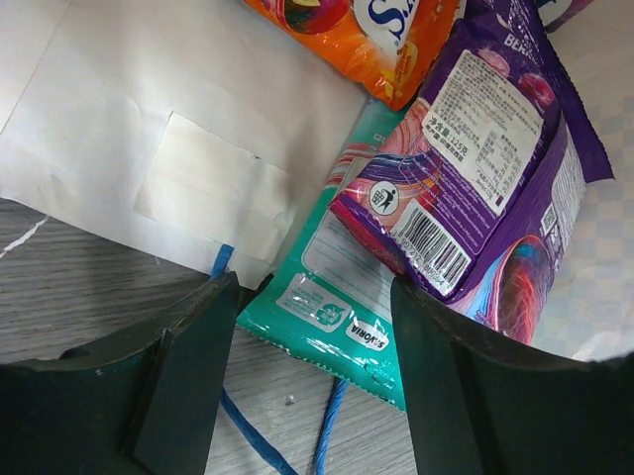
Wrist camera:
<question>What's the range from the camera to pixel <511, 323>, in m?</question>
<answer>0.163m</answer>
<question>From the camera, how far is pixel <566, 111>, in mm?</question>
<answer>198mm</answer>
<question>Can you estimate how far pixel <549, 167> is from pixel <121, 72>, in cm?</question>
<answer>18.7cm</answer>
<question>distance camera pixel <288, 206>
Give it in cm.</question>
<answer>16.6cm</answer>
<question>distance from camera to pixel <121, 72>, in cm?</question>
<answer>13.8cm</answer>
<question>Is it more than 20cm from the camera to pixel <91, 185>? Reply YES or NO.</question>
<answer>NO</answer>
